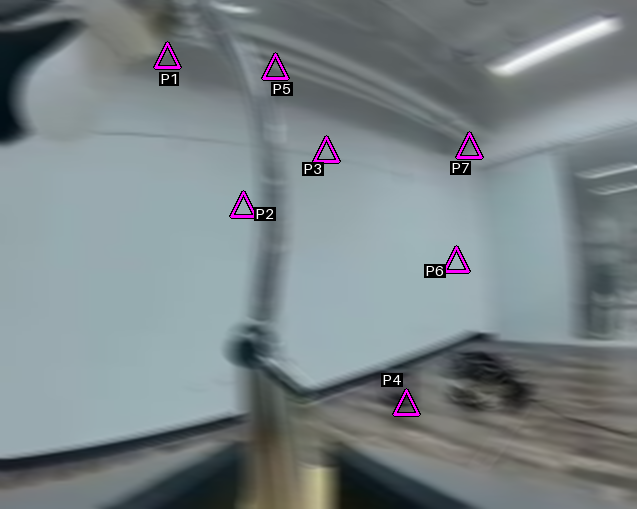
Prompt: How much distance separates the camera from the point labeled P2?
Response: Approximately 2.40 metres

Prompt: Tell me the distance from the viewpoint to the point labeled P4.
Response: Approximately 2.22 metres

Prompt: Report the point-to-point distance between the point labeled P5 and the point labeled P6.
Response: Approximately 3.15 metres

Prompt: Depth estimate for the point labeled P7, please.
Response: Approximately 4.32 metres

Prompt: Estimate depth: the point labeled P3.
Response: Approximately 3.04 metres

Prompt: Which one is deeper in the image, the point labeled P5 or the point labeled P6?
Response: The point labeled P6

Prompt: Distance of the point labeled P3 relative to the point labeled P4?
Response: Approximately 2.42 metres

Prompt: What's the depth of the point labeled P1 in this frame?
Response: Approximately 2.24 metres

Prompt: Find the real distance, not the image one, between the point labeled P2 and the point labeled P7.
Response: Approximately 3.62 metres

